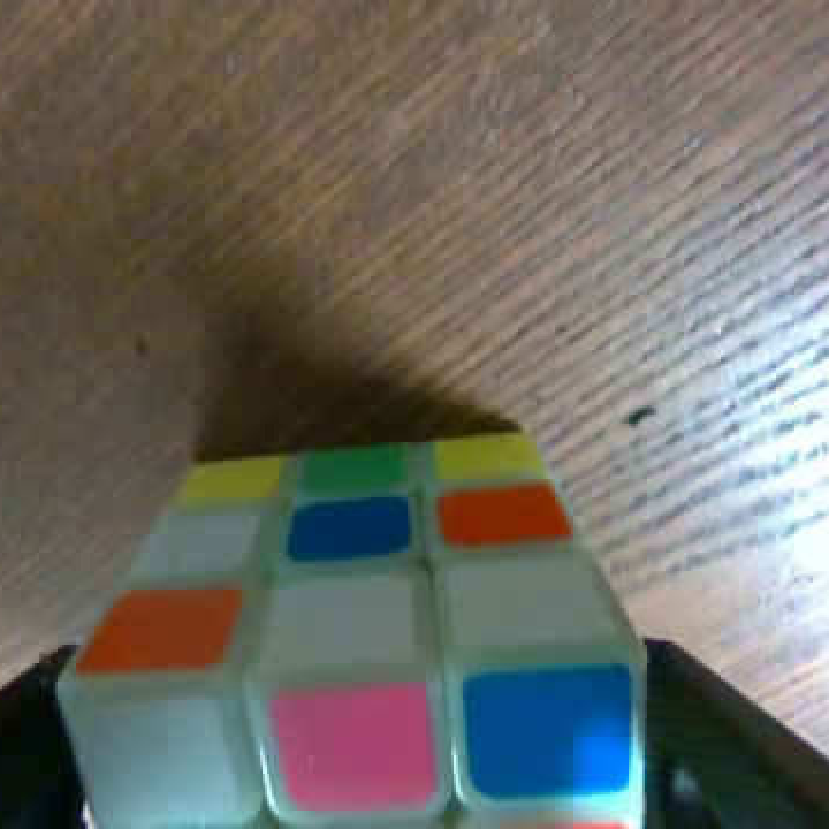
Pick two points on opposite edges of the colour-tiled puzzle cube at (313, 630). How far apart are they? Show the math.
Real span: about 5.5 cm
Endpoints: (95, 630), (634, 630)
Span in pixels = 634 - 95 = 539 px
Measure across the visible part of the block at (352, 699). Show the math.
Real span: about 1.8 cm
Endpoints: (253, 710), (441, 691)
Span in pixels = sqrt((441 - 253)^2 + (710 - 691)^2) = 189 px
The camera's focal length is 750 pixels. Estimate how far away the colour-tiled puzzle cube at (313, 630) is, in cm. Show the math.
Distance = focal length * real span / span in pixels = 750 * 5.5 / 539 = 7.7 cm
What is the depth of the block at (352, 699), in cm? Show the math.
Distance = focal length * real span / span in pixels = 750 * 1.8 / 189 = 7.1 cm
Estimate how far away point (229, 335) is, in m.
0.12
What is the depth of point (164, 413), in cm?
12.1
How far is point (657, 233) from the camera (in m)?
0.11
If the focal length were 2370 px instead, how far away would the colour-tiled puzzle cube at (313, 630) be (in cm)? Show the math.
Distance = focal length * real span / span in pixels = 2370 * 5.5 / 539 = 24.2 cm
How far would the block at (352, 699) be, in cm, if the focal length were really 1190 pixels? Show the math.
Distance = focal length * real span / span in pixels = 1190 * 1.8 / 189 = 11.3 cm
